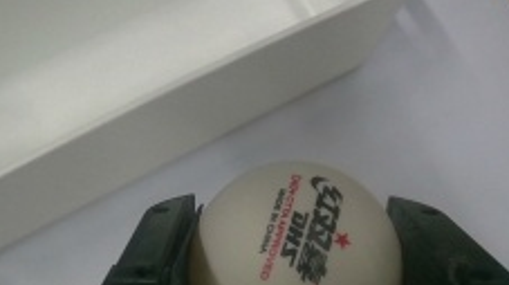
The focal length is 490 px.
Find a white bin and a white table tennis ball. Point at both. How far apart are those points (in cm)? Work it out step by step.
White bin: at (12, 75), depth ≈ 27.8 cm
White table tennis ball: at (297, 245), depth ≈ 8.4 cm
Gap in the image plane ≈ 16.4 cm
Depth gap = 27.8 − 8.4 = 19.4 cm
Distance = √(gap in the image plane² + depth gap²) = √(16.4² + 19.4²) = 25.4 cm
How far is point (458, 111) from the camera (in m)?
0.294
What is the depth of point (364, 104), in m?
0.292
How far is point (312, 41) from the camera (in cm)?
21.2
